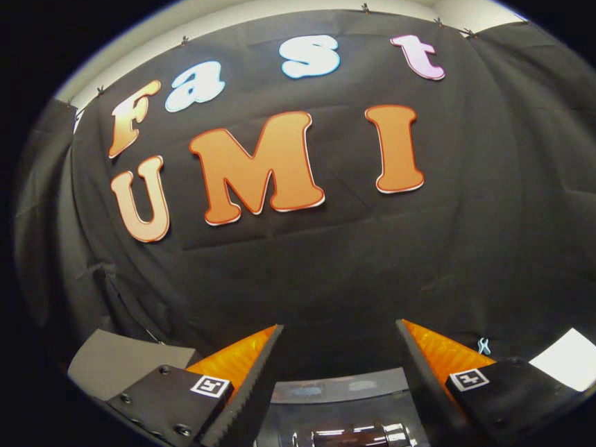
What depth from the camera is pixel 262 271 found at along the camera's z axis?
73.0 centimetres

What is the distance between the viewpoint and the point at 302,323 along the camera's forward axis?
29.94 inches

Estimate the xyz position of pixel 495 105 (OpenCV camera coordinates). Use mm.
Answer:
(819, -639, 574)

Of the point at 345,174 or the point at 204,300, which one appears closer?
the point at 345,174

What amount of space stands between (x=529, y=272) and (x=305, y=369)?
1.167 meters

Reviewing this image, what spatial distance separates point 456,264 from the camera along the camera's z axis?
26.93 inches

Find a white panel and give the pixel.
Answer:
(572,359)

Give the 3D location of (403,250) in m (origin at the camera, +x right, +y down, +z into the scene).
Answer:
(0.344, 0.099, 0.685)

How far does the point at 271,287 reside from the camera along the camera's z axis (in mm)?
741

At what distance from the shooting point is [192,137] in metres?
0.662

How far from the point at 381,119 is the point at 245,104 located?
0.444 metres

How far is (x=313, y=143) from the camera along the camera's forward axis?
0.641 m

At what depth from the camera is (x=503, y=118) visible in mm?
581

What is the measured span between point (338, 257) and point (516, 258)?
2.789 feet

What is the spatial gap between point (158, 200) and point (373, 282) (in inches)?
32.75

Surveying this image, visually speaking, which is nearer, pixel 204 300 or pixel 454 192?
pixel 454 192

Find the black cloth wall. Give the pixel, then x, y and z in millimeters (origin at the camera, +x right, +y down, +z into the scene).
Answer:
(513, 208), at (891, -96, 634)

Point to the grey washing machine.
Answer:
[339, 389]

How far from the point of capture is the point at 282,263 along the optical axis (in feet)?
2.353
